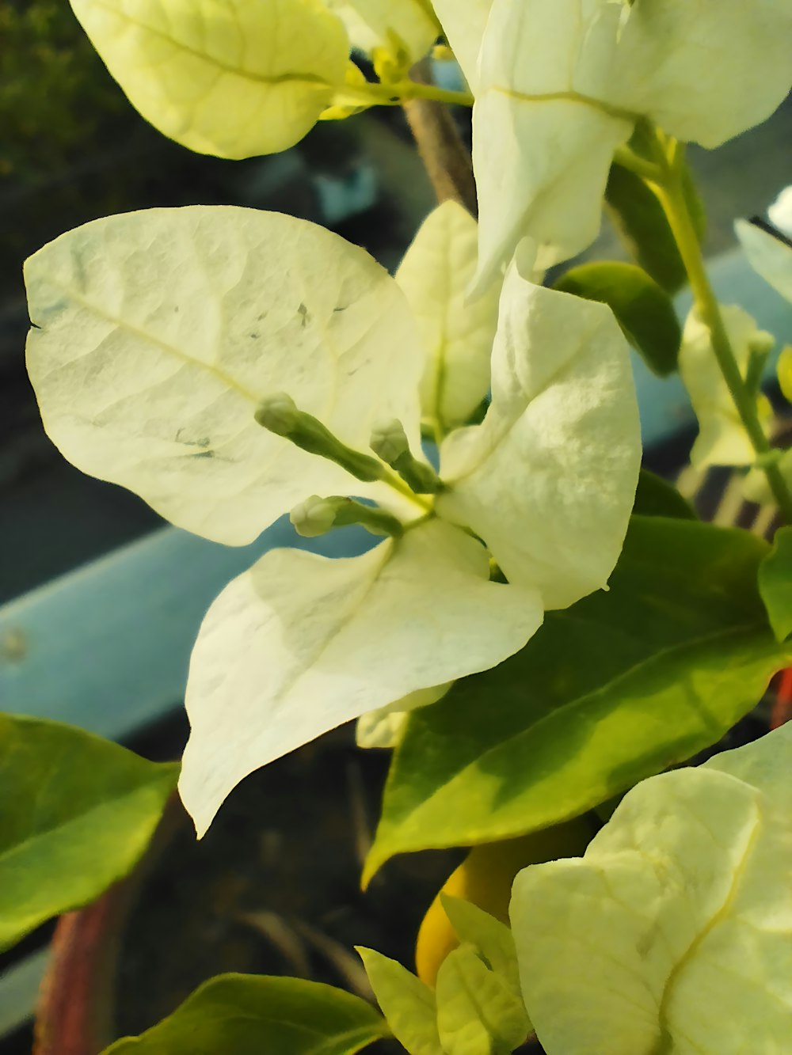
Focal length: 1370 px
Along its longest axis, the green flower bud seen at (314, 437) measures 1.2 cm.
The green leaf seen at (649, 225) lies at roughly 15.0 cm from the camera.
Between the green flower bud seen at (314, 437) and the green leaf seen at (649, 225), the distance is 5.4 cm.
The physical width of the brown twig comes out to 0.5 cm.
